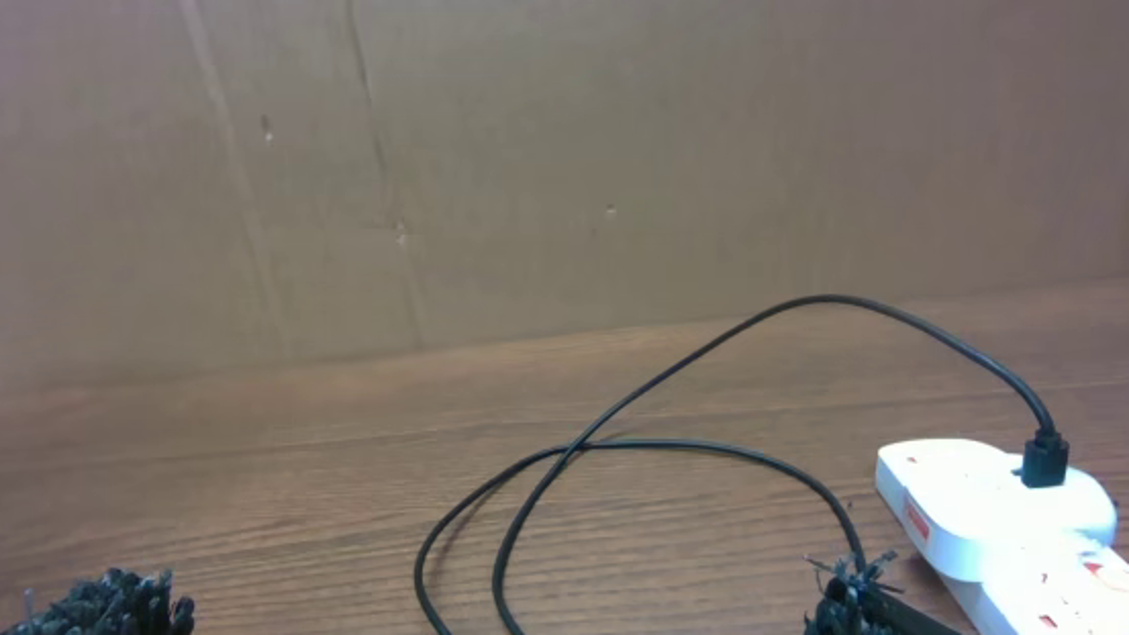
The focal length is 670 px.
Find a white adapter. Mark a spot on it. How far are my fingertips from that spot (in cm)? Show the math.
Where the fingertips would meet: pixel (494, 607), depth ≈ 9.5 cm
White adapter: pixel (1013, 540), depth ≈ 26.2 cm
Forward = object depth - fingertip depth = 26.2 - 9.5 = 16.7 cm
Right of the fingertips ≈ 20.7 cm
Down from the fingertips ≈ 3.5 cm
Distance = √(forward² + right² + down²) = √(16.7² + 20.7² + 3.5²) = 26.8 cm
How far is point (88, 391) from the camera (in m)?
0.715
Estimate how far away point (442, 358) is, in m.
0.632
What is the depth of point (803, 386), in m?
0.479
